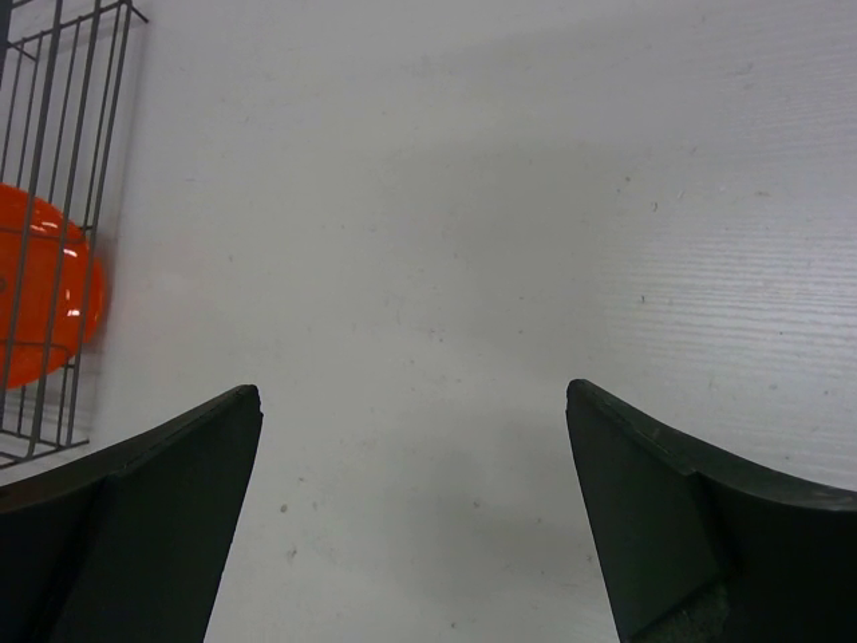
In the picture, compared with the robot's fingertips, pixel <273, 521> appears lower.
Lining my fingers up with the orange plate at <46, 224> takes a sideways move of 282mm left.
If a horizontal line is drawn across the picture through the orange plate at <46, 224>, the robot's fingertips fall below it.
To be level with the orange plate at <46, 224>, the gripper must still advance 230mm.
